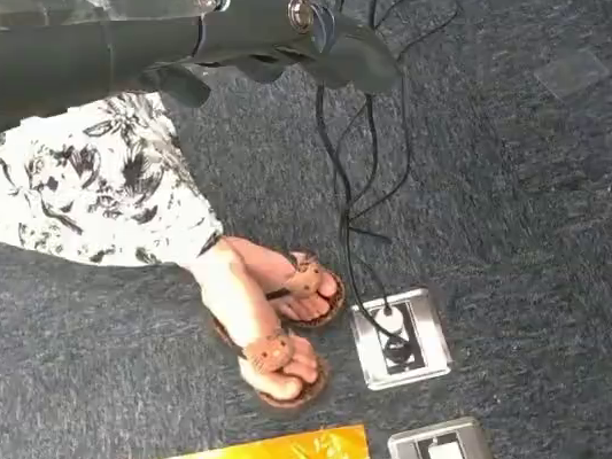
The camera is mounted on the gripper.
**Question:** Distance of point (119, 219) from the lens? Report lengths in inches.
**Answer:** 23.6 inches

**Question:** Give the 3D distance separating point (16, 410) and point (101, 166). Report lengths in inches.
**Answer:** 18.7 inches

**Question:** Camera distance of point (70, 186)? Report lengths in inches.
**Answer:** 23.5 inches

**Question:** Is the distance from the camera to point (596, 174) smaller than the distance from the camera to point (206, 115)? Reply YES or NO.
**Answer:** YES

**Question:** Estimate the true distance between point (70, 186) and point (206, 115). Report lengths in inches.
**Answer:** 14.3 inches

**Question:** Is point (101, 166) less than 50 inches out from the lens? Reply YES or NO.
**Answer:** YES

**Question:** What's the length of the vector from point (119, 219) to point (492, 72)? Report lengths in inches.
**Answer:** 24.9 inches

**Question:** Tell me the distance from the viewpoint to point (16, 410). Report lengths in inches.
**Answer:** 30.3 inches

